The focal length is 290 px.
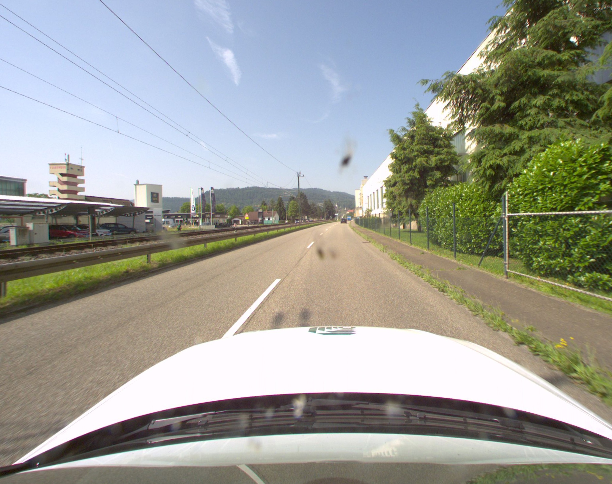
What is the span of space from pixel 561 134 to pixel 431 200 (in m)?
6.36

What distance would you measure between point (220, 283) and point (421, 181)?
14.4 m

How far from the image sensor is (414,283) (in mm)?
6617

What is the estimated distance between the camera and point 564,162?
5194 mm

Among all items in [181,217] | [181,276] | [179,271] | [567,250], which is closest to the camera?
[567,250]

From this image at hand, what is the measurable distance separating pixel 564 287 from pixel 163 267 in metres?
9.87

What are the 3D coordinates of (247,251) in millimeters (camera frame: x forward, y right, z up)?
(14205, -2767, -407)

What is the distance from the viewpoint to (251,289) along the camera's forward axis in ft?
21.2

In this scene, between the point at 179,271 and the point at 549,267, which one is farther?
the point at 179,271

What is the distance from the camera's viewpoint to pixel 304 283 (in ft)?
23.0

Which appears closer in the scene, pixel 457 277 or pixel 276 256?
pixel 457 277

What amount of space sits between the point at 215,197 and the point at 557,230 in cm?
6380

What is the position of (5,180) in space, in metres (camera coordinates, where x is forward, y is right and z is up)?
(40.39, -39.13, 8.16)

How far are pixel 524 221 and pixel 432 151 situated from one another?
43.7ft

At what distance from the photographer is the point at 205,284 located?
7135mm

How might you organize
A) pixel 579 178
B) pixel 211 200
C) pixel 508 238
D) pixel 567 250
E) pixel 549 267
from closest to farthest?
pixel 579 178
pixel 567 250
pixel 549 267
pixel 508 238
pixel 211 200

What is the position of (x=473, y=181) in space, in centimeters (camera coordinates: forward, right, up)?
(761, 470, 168)

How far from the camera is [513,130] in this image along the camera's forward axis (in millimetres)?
6931

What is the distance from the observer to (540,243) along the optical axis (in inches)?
228

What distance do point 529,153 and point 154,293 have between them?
8.94 meters

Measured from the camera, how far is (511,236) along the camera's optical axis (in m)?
7.11

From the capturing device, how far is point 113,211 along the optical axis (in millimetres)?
38320

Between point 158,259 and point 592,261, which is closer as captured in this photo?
point 592,261
